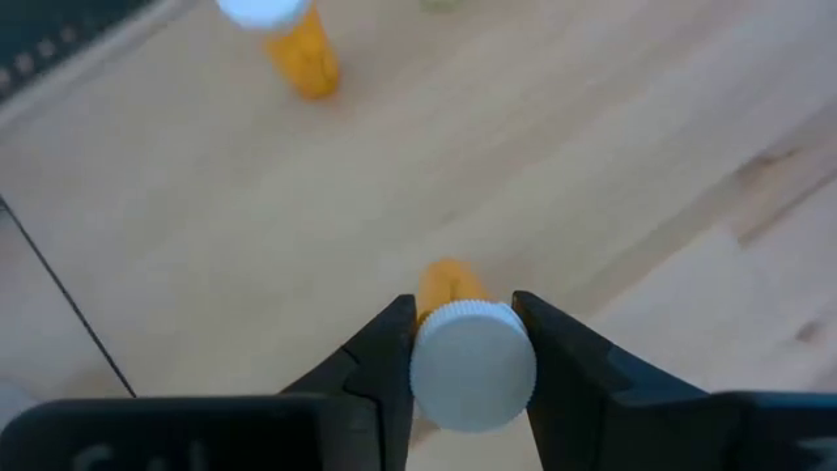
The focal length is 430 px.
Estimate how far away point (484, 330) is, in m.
0.080
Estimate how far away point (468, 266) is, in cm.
17.3
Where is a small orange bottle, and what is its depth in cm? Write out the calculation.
Location: (464, 346)
Edge pixels: (415, 341), (533, 353)
Span in the image = √((533 − 415)² + (353 − 341)²) = 119 px
True span ≈ 2.3 cm
Distance = focal length × true span ÷ span in the image = 430 × 2.3 ÷ 119 = 8.3 cm
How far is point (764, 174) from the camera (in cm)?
22.0
